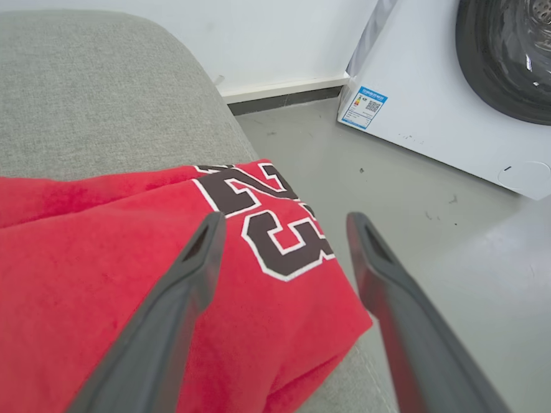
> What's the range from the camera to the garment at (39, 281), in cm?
About 11.5 centimeters.
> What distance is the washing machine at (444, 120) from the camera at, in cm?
About 76.1 centimeters from the camera.
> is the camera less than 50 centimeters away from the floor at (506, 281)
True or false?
False.
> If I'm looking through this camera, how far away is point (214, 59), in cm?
Roughly 60.1 centimeters from the viewpoint.
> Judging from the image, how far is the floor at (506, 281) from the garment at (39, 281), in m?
My estimate is 0.958 meters.
